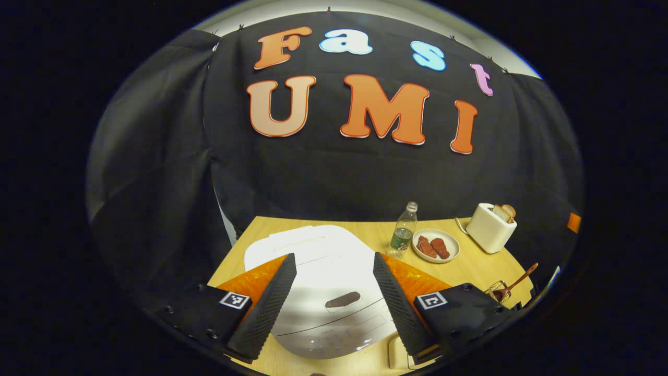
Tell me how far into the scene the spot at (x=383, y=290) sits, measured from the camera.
Depth: 4.2 inches.
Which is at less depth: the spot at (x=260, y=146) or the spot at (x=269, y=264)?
Going with the spot at (x=269, y=264).
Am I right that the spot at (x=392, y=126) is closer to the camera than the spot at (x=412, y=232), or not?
nope
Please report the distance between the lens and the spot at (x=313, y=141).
It's 25.5 inches away.
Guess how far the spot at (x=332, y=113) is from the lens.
23.0 inches.
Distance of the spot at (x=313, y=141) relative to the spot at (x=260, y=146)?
It's about 10.1 inches.
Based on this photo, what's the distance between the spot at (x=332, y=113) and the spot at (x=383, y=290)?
I'd say 25.3 inches.
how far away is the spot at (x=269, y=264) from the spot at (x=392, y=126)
Looks like 25.8 inches.
